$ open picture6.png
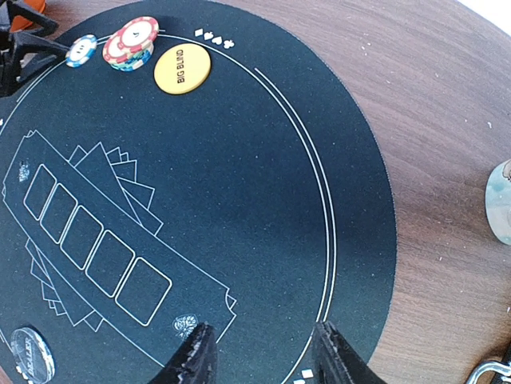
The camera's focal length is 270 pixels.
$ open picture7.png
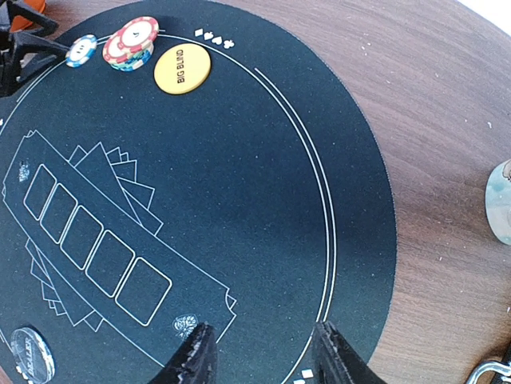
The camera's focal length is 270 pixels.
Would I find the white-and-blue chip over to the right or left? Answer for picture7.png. Left
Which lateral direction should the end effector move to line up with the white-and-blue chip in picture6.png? Left
